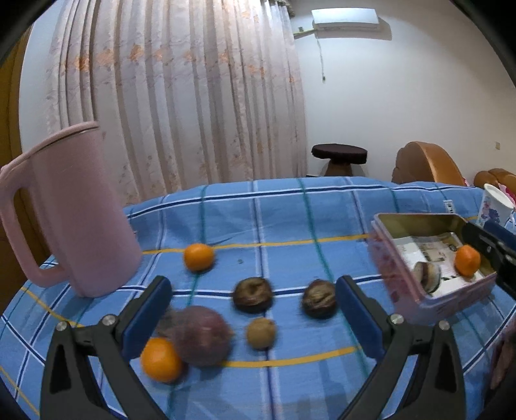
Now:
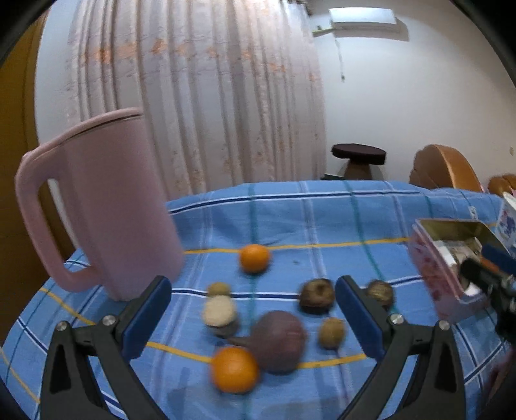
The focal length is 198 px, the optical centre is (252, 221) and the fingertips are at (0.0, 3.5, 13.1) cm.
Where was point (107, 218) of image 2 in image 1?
[69, 222]
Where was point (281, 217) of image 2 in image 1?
[230, 217]
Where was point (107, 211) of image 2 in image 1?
[68, 216]
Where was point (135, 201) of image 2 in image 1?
[91, 206]
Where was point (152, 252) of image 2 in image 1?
[107, 251]
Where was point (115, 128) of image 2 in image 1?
[76, 140]
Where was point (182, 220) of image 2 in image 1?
[142, 222]
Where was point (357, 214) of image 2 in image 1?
[310, 211]
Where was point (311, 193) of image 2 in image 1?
[261, 191]
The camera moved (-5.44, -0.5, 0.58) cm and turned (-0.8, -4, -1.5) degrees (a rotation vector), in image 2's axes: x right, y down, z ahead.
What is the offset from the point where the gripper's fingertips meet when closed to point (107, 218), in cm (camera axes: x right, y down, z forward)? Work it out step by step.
Match in image 1: (69, 222)
Lens distortion: too large to triangulate
Depth by eye: about 15.9 cm
Right of the camera: about -14.5 cm
Down from the camera: about -0.2 cm
Offset = (right, down, depth) - fingertips = (-14.5, -0.2, 15.9) - (0.0, 3.5, 13.1) = (-14.5, -3.7, 2.8) cm
Is that point where the fingertips would close? no
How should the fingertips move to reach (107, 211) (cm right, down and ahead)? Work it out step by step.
Match in image 1: (68, 216)
Lens distortion: too large to triangulate
Depth by eye: about 15.6 cm
Right of the camera: about -14.3 cm
Down from the camera: about -0.9 cm
Offset = (right, down, depth) - fingertips = (-14.3, -0.9, 15.6) - (0.0, 3.5, 13.1) = (-14.3, -4.4, 2.5) cm
Is that point where the fingertips would close? no
